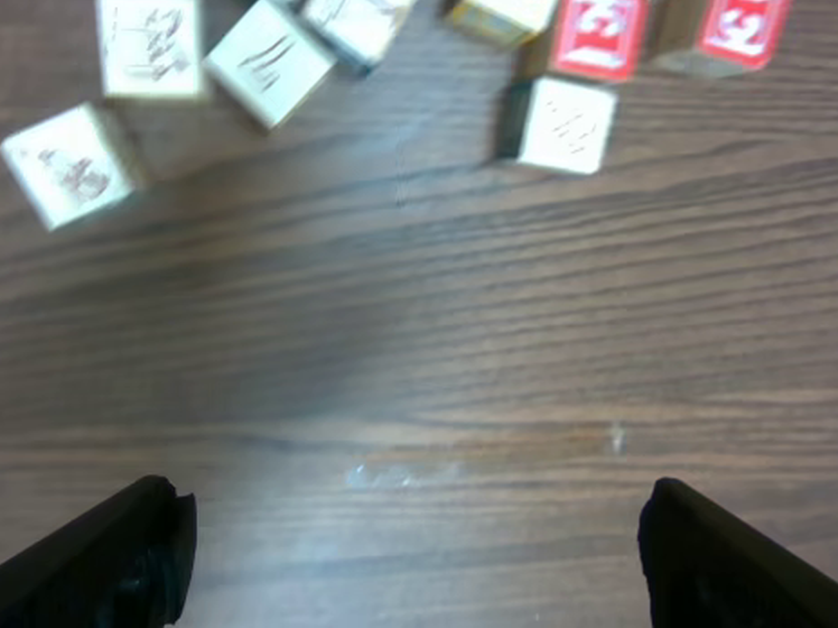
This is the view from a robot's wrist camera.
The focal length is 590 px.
Depth to the white cube at pixel <270, 62>, please. In camera coordinates, the white cube at pixel <270, 62> has a depth of 0.190 meters.
does the gripper need to shift right to line up with the white cube at pixel <270, 62>
(yes/no) no
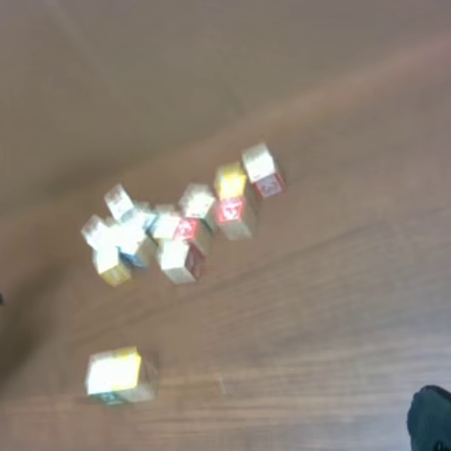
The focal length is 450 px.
Depth to the red-faced cube at pixel <237, 216>, please. In camera coordinates, the red-faced cube at pixel <237, 216> has a depth of 0.454 meters.
does the gripper need to shift right to line up with the red-faced cube at pixel <237, 216>
(yes/no) yes
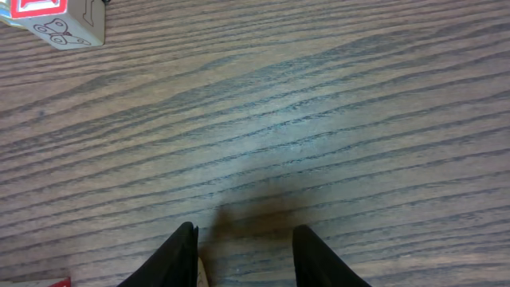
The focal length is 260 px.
Depth to the red-faced cube at pixel <66, 21>, please. In camera coordinates, the red-faced cube at pixel <66, 21> has a depth of 0.133 meters.
does the gripper need to shift right to line up with the red-faced cube at pixel <66, 21>
(yes/no) no
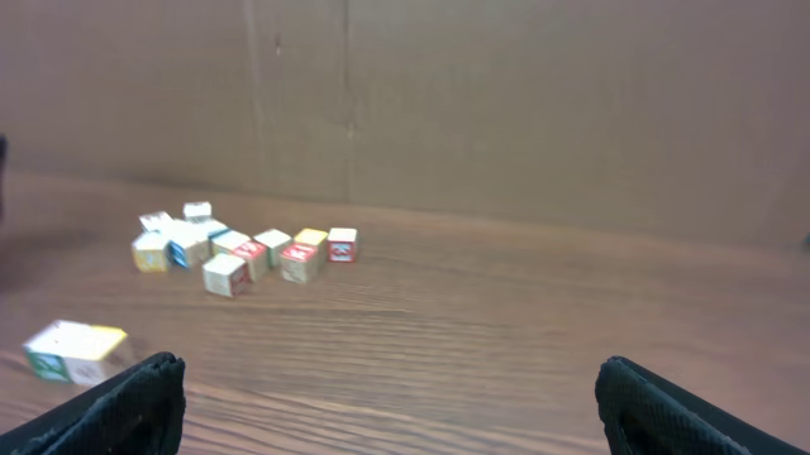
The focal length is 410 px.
Depth to the white cube at pixel <80, 353>, please. In camera coordinates, the white cube at pixel <80, 353> has a depth of 0.298 meters.
does the gripper need to shift right to line up with the red-faced cube at pixel <342, 239>
(yes/no) no
